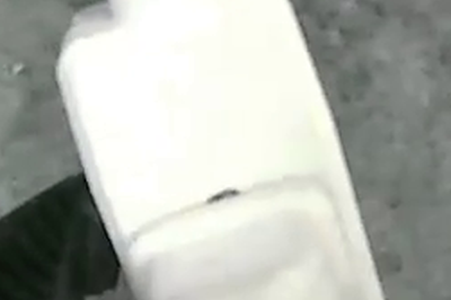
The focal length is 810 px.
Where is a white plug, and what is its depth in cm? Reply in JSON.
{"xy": [202, 124], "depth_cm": 9.5}
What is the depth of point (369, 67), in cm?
10.9
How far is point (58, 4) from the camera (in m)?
0.10
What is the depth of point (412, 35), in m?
0.11
